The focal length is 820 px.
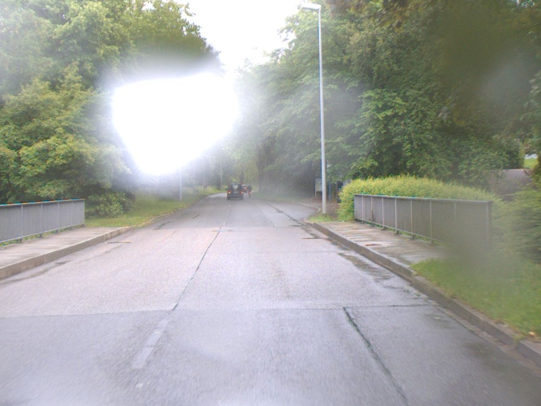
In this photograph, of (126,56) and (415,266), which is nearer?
(415,266)

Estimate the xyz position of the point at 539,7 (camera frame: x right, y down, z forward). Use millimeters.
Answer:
(4782, -3314, 14255)

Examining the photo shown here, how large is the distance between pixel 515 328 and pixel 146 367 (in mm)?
3818

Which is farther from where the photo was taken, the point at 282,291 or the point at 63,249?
the point at 63,249

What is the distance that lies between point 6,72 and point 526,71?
28.2m

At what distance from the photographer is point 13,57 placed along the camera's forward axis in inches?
1345

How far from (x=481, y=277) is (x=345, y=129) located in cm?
2804

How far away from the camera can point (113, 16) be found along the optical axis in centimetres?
4198

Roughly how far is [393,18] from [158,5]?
3800 cm

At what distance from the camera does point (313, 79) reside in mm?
36872

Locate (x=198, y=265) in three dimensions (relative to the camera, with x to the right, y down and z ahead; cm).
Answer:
(-140, 116, 1608)

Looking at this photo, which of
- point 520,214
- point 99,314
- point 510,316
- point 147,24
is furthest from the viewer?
point 147,24

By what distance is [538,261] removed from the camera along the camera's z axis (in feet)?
36.5

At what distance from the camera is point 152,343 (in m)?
8.05

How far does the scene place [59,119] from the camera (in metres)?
32.4

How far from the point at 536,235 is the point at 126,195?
107 feet

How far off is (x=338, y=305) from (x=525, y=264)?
9.30 feet

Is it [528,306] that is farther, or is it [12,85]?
[12,85]

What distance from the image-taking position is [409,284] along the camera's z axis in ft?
41.8

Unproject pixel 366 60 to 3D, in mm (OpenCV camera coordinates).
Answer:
(4368, -6158, 36870)

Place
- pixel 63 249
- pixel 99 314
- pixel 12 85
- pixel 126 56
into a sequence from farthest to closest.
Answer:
pixel 126 56 → pixel 12 85 → pixel 63 249 → pixel 99 314

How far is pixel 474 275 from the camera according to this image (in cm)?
1092

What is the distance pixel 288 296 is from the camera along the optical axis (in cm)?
1141
